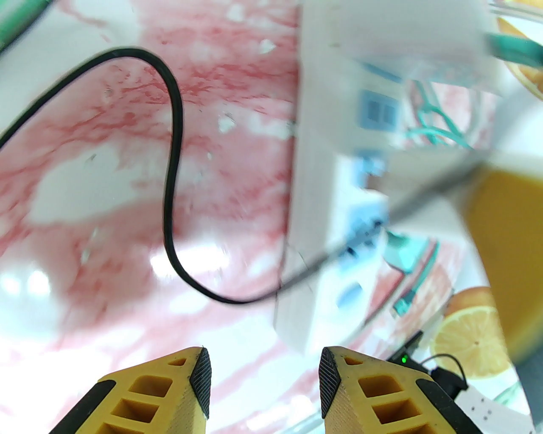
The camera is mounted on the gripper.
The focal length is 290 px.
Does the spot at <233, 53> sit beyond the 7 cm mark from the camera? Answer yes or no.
yes
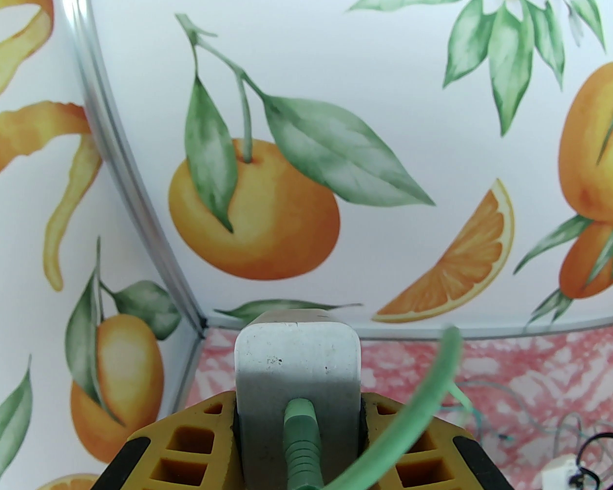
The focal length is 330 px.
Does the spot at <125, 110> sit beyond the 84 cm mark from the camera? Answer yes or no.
no
